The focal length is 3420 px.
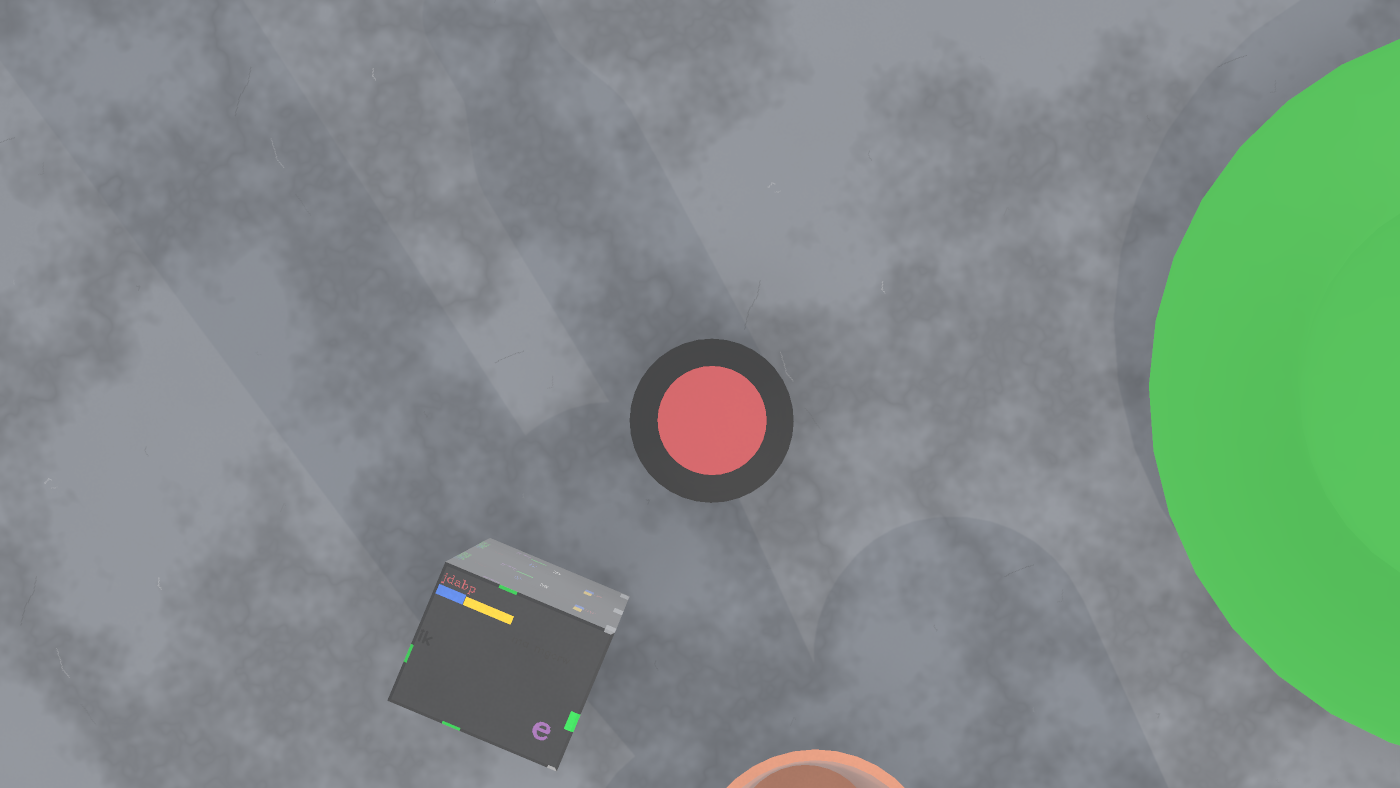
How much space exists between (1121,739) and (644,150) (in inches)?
9.13

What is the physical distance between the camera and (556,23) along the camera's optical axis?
104.8cm

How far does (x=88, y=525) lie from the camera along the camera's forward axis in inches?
41.22

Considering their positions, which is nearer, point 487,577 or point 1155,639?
point 487,577

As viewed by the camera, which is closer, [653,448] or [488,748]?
[653,448]

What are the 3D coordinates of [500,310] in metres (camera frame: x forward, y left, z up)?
(1.048, 0.061, 0.026)

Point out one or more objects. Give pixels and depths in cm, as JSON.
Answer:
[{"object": "bottle", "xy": [711, 420], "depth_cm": 94.2}]

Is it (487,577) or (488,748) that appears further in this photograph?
(488,748)

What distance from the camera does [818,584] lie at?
1.047 metres

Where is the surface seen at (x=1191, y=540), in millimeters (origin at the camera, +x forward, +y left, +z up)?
(1027, -148, -44)

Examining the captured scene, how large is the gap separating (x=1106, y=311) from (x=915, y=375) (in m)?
0.062

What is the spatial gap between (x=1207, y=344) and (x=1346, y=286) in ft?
0.160

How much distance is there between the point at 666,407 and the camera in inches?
37.08

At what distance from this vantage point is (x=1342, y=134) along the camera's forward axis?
3.391 feet

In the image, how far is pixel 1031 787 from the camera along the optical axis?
104.6 centimetres

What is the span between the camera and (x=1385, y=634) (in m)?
1.036

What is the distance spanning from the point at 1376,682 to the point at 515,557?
10.33 inches

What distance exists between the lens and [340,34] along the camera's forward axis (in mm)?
1048
